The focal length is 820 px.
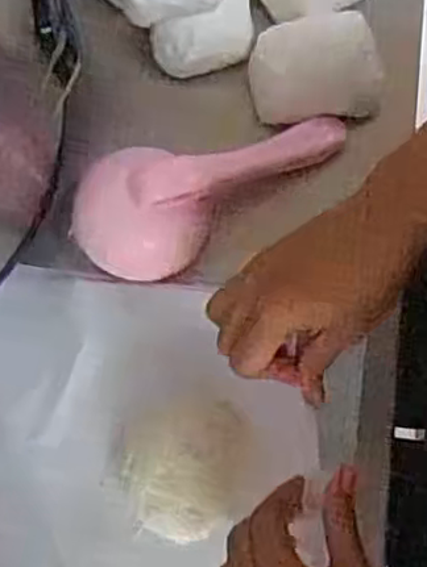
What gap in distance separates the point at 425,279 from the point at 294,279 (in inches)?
2.99

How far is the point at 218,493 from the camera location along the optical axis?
1.766 feet

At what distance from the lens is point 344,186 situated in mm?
626

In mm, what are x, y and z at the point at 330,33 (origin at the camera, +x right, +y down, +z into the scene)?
(85, -183, 599)

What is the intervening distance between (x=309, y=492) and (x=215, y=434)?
2.76 inches

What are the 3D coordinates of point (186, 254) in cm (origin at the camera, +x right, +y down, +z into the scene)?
(-1.9, -2.0, 57.5)

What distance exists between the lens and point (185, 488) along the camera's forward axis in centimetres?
53.3

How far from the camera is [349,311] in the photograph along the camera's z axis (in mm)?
489

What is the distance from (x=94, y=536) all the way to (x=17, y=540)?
52 mm

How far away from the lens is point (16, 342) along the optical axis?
1.937ft

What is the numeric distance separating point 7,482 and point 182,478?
133 millimetres

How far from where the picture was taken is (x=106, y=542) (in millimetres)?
577

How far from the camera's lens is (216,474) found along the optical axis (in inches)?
21.21

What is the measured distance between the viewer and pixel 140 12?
0.579 meters

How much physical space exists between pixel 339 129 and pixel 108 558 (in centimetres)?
34.2

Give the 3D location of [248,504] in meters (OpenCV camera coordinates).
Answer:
(0.023, 0.144, 0.543)

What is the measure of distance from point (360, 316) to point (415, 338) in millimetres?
36

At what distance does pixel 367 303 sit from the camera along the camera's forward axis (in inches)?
19.24
